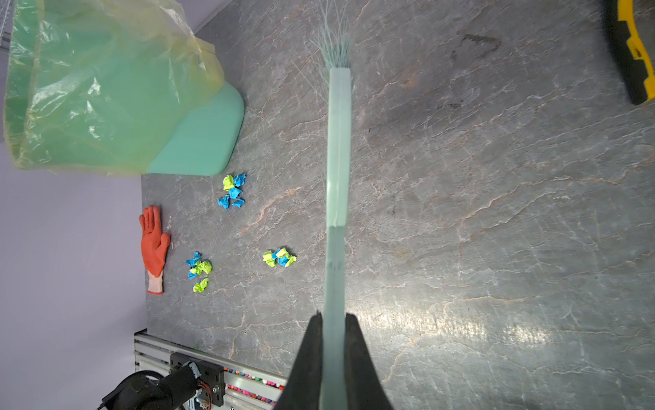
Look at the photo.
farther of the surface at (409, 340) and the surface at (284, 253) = The surface at (284, 253)
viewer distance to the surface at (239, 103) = 45.3 centimetres
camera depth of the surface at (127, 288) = 68.8 centimetres
